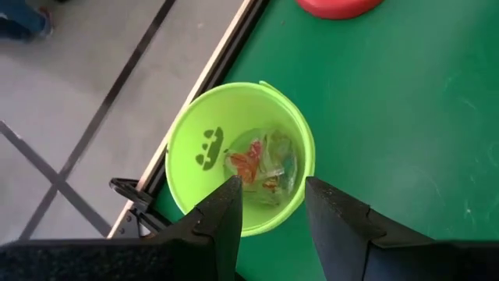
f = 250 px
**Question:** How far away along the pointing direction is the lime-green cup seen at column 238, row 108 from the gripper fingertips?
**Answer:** Along the tool axis, the lime-green cup seen at column 238, row 108 sits beyond the tool tip by 7.8 inches.

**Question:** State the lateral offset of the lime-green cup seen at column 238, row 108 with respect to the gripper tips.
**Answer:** The off-center distance of the lime-green cup seen at column 238, row 108 from the gripper centerline is 1.1 inches left.

